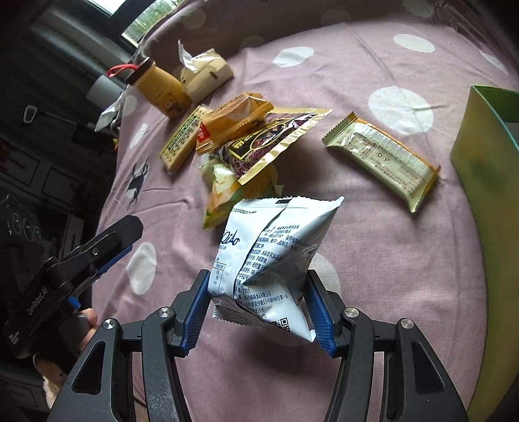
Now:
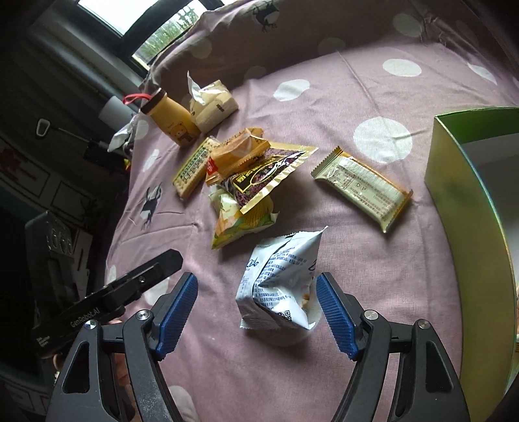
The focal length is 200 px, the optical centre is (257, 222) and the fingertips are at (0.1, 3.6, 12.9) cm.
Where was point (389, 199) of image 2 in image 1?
[416, 173]
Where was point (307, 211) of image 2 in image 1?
[320, 184]
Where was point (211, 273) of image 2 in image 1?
[204, 257]
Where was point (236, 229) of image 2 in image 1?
[233, 204]
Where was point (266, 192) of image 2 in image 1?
[270, 158]
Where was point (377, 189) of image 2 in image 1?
[401, 161]
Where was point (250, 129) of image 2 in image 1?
[248, 93]
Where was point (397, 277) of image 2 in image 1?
[425, 265]
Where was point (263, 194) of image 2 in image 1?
[266, 161]
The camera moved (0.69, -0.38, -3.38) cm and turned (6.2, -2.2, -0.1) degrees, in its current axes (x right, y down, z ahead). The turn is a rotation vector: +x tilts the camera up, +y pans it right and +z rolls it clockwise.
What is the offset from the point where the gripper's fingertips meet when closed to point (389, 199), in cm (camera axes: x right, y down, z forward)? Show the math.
In image 1: (416, 173)
Lens distortion: too large to triangulate
Estimated depth ~ 13.5 cm
Right of the camera ~ 10.6 cm
Down from the camera ~ -1.8 cm
Offset = (right, down, depth) - fingertips = (10.6, -1.8, 13.5) - (0.1, 3.6, 12.9) = (10.5, -5.4, 0.6) cm
Between the fingers? no
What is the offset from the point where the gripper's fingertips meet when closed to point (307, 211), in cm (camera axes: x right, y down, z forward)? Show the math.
In image 1: (320, 184)
Lens distortion: small
Corrected for the turn = (320, 184) rotated by (-6.2, 2.2, 0.1) degrees = (328, 206)
Disparity in x = 328 - 307 = 21 px
Pixels from centre = 328 - 257 = 71 px
Depth = (focal length * move right - pixels from centre * move ahead) / disparity = (200 * 0.69 - 71 * (-3.38)) / 21 = (138 - (-239.98)) / 21 = 377.98 / 21 = 18.0 cm
Right of the camera = (x - centre x) * depth / focal length = (307 - 257) * 18.0 / 200 = 4.5 cm
Down from the camera = (y - centre y) * depth / focal length = (211 - 222) * 18.0 / 200 = -1.0 cm
Offset = (right, down, depth) - fingertips = (4.5, -1.0, 18.0) - (0.1, 3.6, 12.9) = (4.4, -4.6, 5.1) cm
Between the fingers? no
